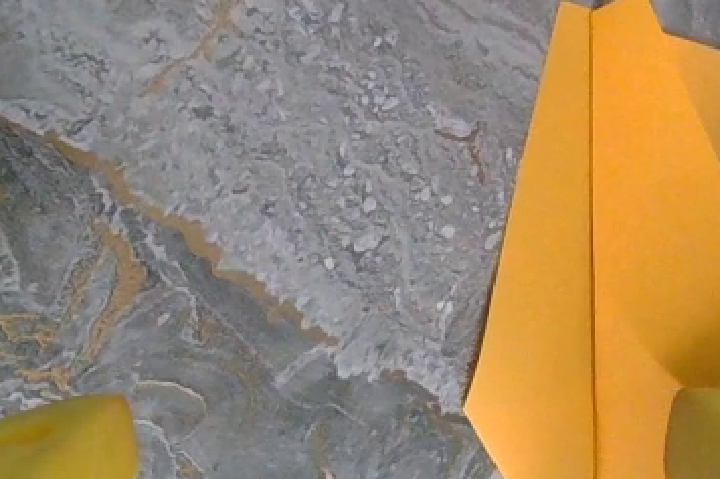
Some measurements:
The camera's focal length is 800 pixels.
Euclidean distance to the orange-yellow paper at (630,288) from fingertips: 0.14 m
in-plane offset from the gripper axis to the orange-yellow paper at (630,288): right by 0.06 m, then down by 0.06 m
